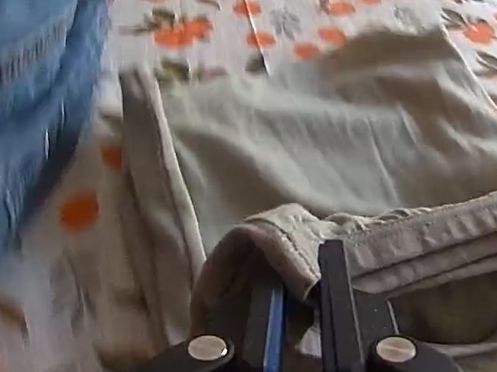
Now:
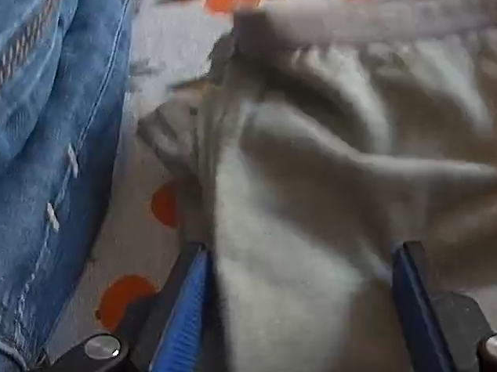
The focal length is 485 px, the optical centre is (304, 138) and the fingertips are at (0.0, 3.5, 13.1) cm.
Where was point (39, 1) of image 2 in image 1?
[64, 13]
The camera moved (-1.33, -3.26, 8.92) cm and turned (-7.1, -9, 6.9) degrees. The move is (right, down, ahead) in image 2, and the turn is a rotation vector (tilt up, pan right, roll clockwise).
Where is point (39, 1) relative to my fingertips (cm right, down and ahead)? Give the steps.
In image 1: (64, 13)
Lens distortion: too large to triangulate
Depth by eye ≈ 11.3 cm
Right of the camera ≈ -7.1 cm
Down from the camera ≈ -3.7 cm
Offset = (right, down, depth) - fingertips = (-7.1, -3.7, 11.3) - (0.0, 3.5, 13.1) = (-7.1, -7.2, -1.8) cm
Would the fingertips close on that exact spot? no
